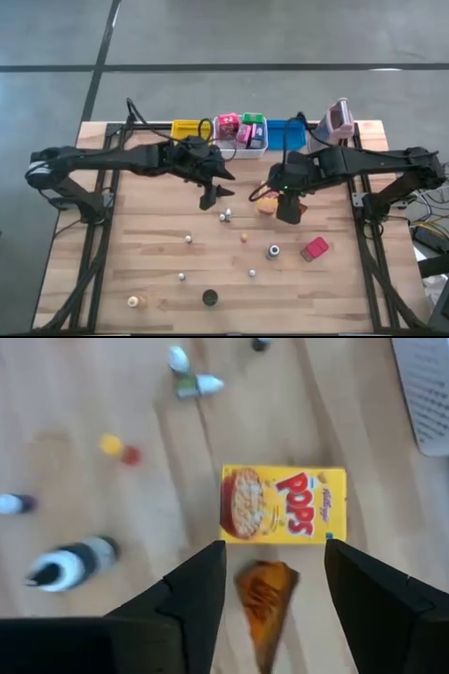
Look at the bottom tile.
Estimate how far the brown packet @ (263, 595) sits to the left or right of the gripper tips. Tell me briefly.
3 millimetres to the left or so.
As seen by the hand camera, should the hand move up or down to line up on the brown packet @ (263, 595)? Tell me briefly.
The gripper should go down.
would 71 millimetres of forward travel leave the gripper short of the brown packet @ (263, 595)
yes
